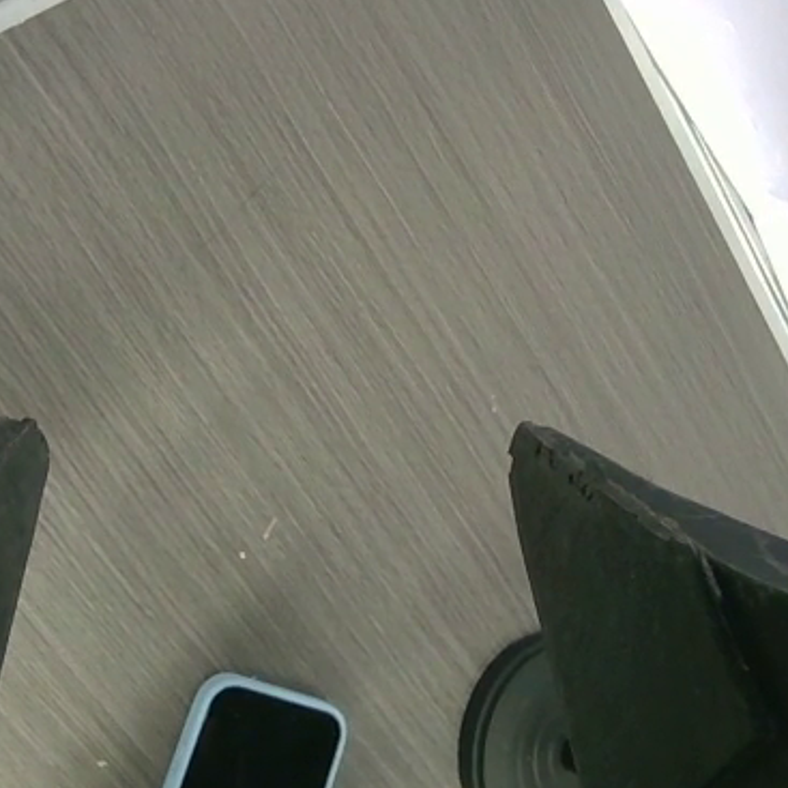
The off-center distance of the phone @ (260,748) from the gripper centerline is 11 mm to the left.
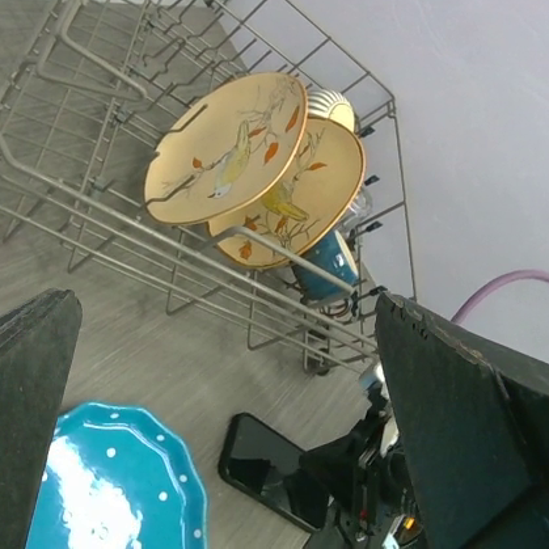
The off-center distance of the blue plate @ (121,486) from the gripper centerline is 96 mm to the left.
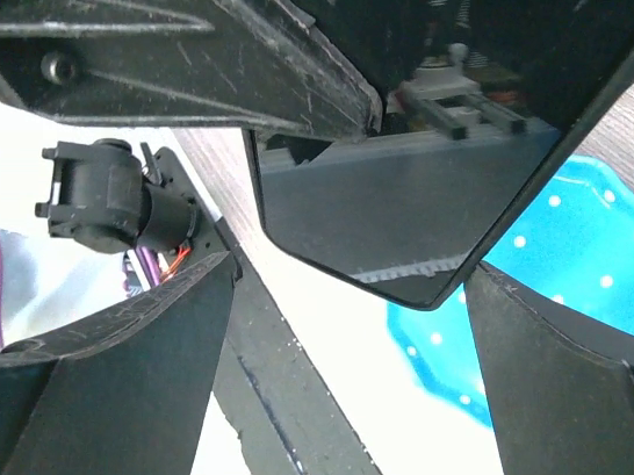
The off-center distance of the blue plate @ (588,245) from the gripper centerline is 158 mm to the right.
